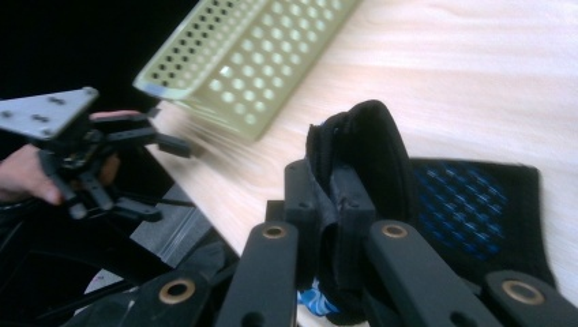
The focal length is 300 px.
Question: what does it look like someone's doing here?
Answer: they seem to be using hand-held grippers to pick up or fold a black fabric item.

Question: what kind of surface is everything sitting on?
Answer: a light wood-grain tabletop

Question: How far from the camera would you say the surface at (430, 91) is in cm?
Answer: 20.3

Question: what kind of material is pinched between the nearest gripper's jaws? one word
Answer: fabric

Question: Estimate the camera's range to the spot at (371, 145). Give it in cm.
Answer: 10.6

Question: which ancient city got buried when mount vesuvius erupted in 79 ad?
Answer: pompeii was buried by the eruption, along with nearby herculaneum.

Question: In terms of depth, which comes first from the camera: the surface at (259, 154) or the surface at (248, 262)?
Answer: surface at (248, 262)

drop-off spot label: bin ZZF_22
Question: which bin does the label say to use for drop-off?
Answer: bin ZZF_22

